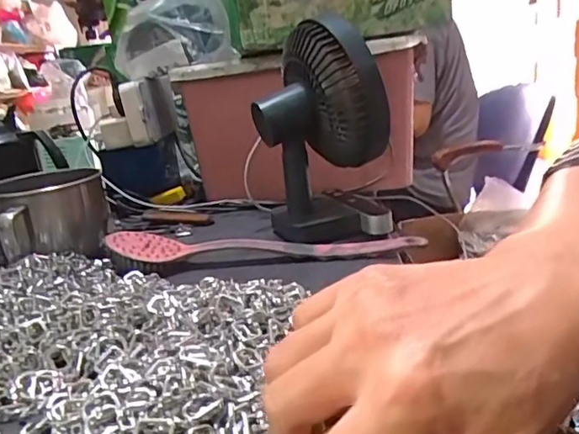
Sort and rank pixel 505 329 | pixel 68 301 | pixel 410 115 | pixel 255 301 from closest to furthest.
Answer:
pixel 505 329 < pixel 255 301 < pixel 68 301 < pixel 410 115

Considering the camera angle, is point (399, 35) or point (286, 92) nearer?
point (286, 92)

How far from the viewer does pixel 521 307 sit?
19.5 cm

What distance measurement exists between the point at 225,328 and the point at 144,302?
83 millimetres

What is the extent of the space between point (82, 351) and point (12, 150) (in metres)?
0.422

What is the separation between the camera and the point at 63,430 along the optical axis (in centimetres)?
29.9

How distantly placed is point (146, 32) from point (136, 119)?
0.121 metres

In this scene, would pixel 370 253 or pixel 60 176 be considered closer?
pixel 370 253

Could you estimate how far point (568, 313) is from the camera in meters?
0.195

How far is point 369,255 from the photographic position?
0.535 m

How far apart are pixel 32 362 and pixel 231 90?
449 mm

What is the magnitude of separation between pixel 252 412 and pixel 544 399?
152mm

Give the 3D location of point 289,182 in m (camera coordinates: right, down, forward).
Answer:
(-0.001, -0.041, 0.651)

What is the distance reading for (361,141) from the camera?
0.554 metres

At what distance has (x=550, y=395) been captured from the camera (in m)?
0.187

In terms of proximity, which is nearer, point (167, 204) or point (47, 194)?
point (47, 194)

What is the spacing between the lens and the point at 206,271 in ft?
1.823

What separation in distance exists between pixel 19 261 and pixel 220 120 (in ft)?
1.105

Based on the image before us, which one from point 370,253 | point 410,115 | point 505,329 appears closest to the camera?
point 505,329

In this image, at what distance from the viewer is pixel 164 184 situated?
101.3cm

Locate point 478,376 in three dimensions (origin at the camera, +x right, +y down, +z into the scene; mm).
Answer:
(61, 52, 181)

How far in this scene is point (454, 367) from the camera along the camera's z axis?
0.181 meters

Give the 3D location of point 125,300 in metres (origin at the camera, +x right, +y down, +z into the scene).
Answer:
(-0.129, 0.066, 0.422)
